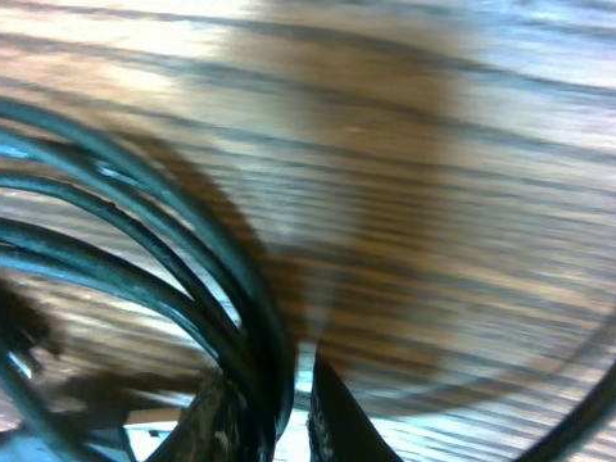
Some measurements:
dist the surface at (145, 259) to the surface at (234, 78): 4.2 cm
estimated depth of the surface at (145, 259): 8.8 cm
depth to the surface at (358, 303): 8.9 cm
